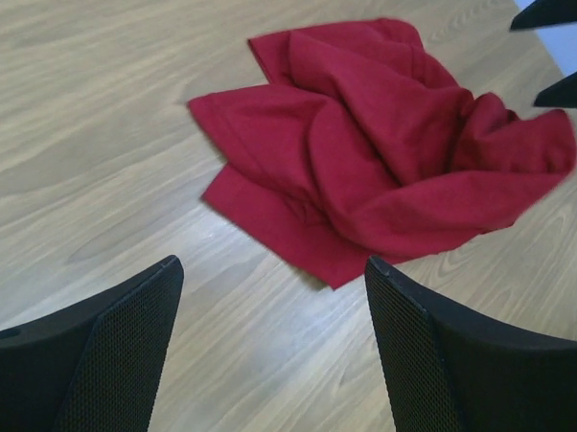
The surface at (444, 325) has a depth from the camera of 7.9cm.
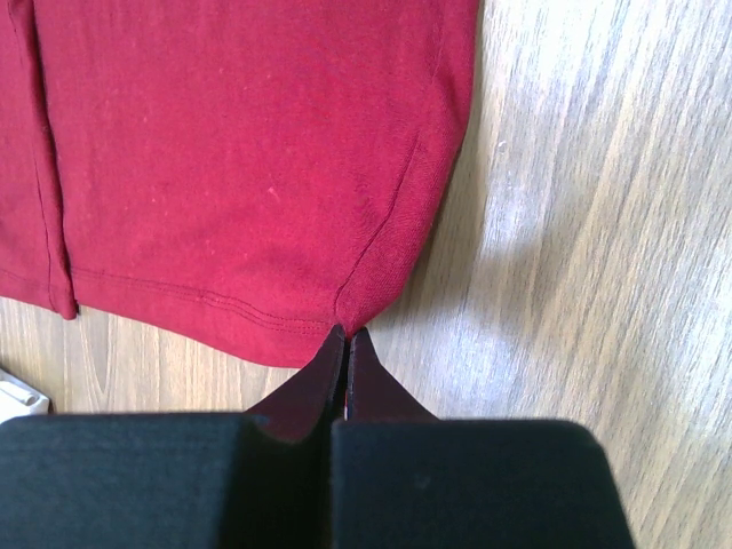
The surface at (167, 25) has a depth from the camera of 23.2cm.
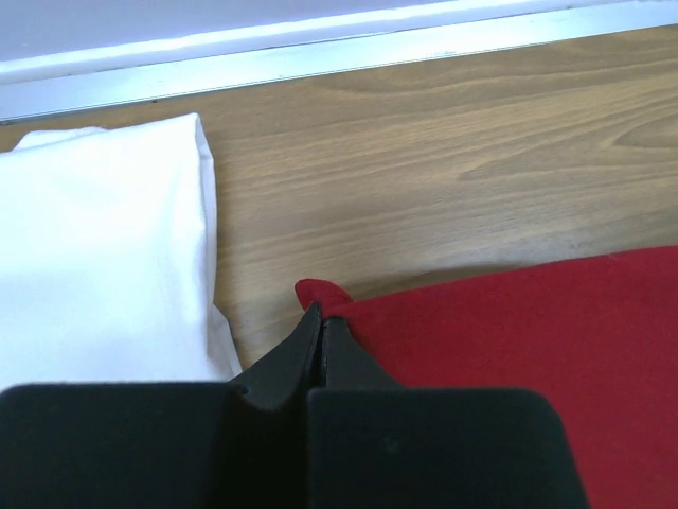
The surface at (475, 261) has a depth from the camera of 23.2cm.
